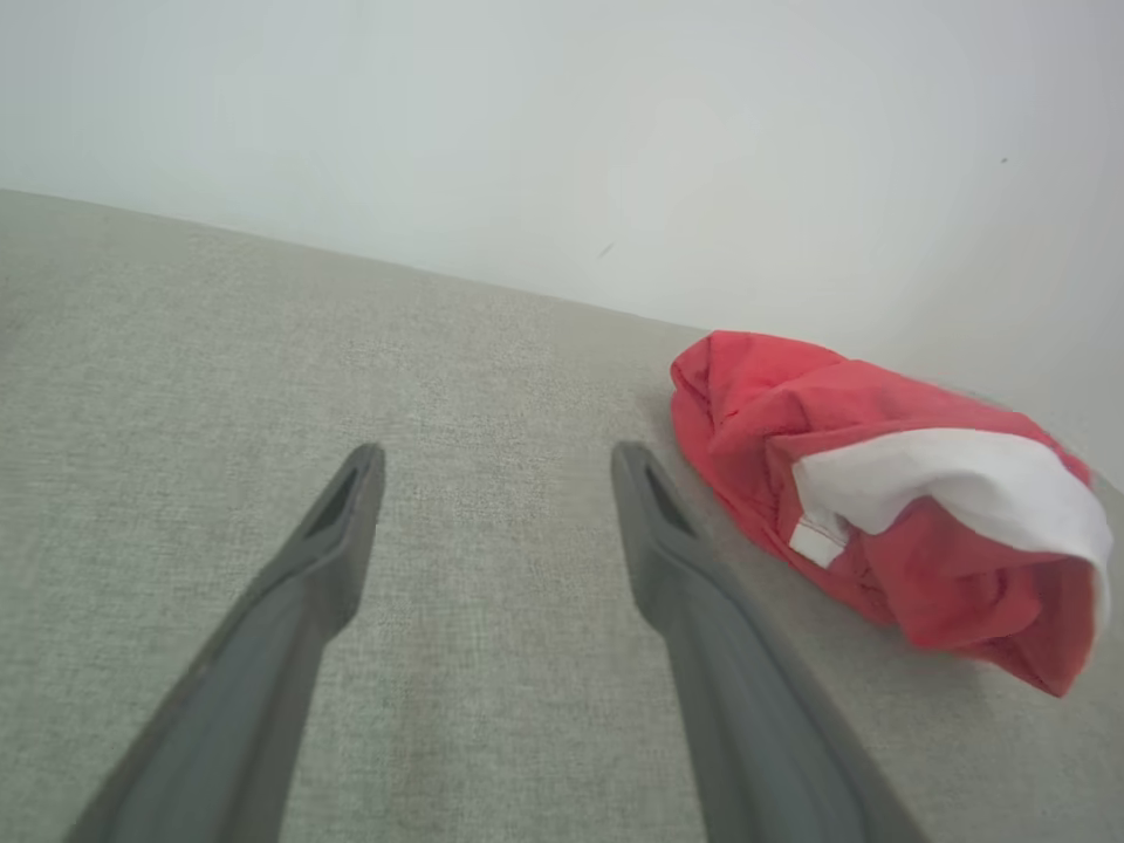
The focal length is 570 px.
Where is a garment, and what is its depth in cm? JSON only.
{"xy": [896, 484], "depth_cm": 17.6}
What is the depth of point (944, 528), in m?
0.176
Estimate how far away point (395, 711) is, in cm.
17.1
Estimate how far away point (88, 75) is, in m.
0.444
